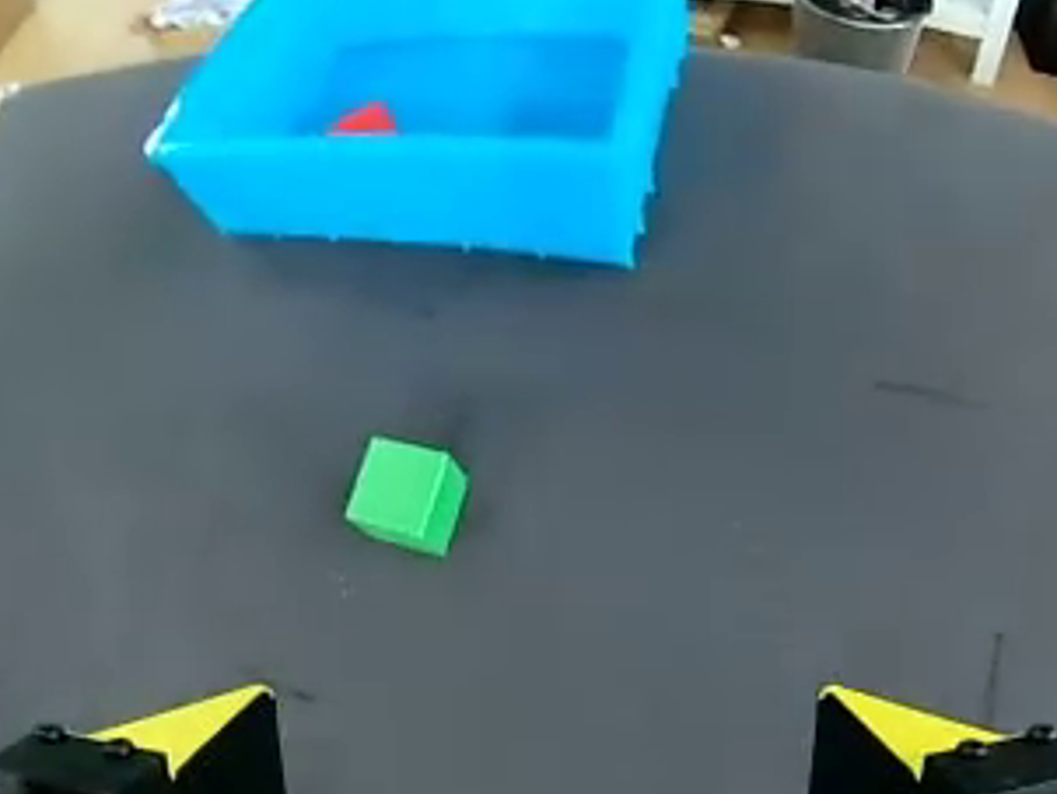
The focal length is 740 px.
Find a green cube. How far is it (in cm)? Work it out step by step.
Pixel: (411, 494)
Endpoints: (393, 542), (425, 446)
Size in pixels = sqrt((425 - 393)^2 + (542 - 446)^2) = 101 px
Physical size ≈ 3.4 cm
Distance = focal length * physical size / size in pixels = 740 * 3.4 / 101 = 24.9 cm
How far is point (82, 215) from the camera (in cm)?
37.3
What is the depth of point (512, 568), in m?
0.253
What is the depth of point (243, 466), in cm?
28.5
